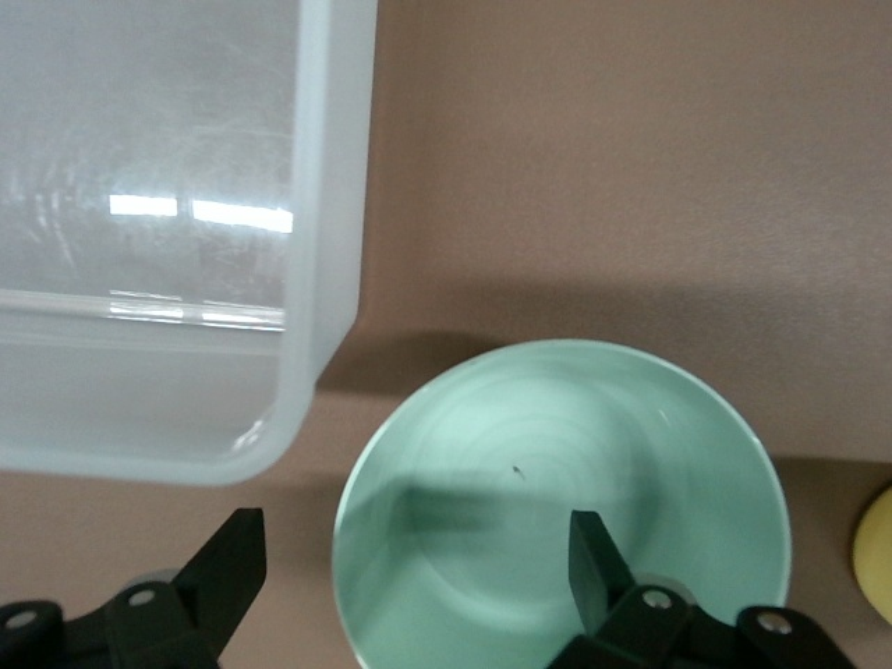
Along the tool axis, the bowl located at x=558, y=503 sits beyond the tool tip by 1.7cm.
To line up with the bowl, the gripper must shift right.
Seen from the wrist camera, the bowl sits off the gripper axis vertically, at 0.6cm up.
